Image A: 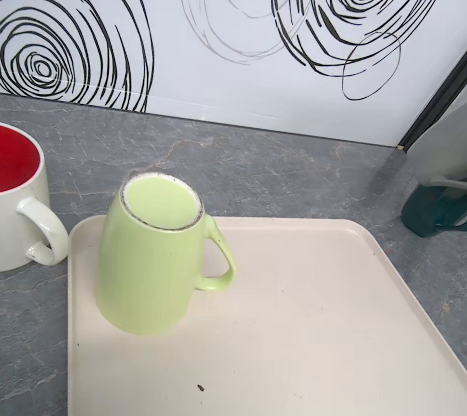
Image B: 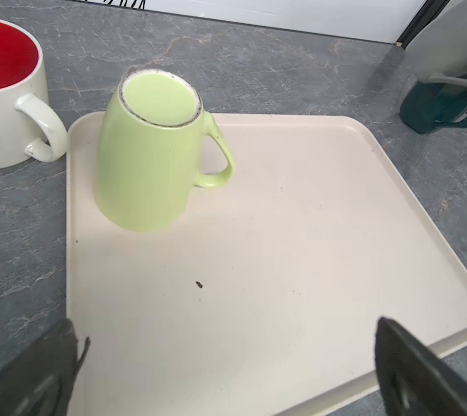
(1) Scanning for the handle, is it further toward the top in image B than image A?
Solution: yes
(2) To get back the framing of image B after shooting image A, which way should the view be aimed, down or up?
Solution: down
